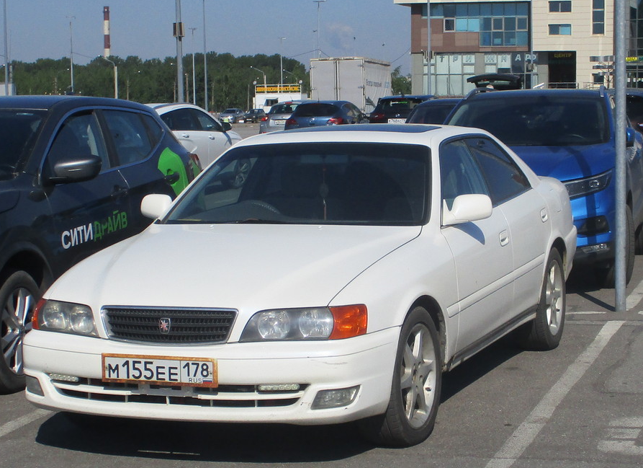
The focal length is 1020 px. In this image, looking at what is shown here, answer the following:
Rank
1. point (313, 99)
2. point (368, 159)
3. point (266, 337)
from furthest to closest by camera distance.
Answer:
point (313, 99) → point (368, 159) → point (266, 337)

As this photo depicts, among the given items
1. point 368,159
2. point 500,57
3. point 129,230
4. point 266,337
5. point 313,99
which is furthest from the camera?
point 500,57

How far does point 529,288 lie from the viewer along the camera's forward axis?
625 centimetres

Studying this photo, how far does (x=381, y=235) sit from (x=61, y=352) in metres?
1.63

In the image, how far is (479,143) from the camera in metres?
6.41

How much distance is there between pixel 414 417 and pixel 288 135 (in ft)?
6.77

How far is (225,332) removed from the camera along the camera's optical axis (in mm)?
4255

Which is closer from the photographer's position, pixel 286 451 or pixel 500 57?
pixel 286 451

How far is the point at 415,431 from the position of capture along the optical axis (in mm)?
4690

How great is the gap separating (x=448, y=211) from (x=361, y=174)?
536mm

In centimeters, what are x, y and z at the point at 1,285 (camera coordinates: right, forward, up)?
(-180, 571, -29)

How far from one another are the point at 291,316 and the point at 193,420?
600 mm

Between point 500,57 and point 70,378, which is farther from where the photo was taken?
point 500,57

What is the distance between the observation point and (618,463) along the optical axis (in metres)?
4.48

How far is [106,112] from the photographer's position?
7.44m

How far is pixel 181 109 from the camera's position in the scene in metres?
17.3

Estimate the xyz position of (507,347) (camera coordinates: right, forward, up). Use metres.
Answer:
(1.24, 6.85, -0.75)

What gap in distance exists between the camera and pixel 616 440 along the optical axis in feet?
15.8

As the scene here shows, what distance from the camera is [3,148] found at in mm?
6383

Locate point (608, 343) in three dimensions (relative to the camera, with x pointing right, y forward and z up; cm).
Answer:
(192, 690, -73)

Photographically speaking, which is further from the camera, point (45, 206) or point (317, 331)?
point (45, 206)

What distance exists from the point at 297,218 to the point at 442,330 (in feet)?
3.22

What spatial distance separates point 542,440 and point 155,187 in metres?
3.90
